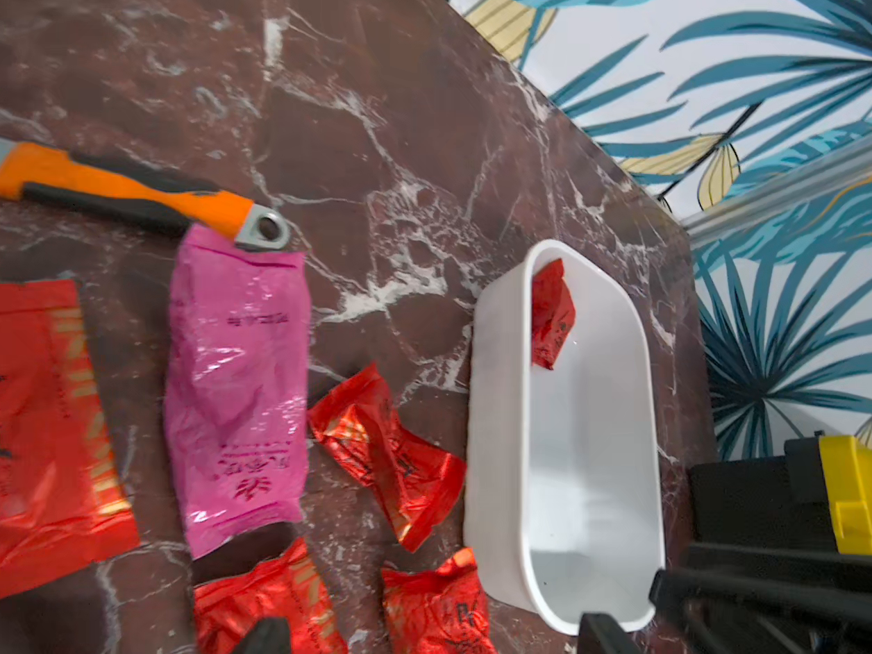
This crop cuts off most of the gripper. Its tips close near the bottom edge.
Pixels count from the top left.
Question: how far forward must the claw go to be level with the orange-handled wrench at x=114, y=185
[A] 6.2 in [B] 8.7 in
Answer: A

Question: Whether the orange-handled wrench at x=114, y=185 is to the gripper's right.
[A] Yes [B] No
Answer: B

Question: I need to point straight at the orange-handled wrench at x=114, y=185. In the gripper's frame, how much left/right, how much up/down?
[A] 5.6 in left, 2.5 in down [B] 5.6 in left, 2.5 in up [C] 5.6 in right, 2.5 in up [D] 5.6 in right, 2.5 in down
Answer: B

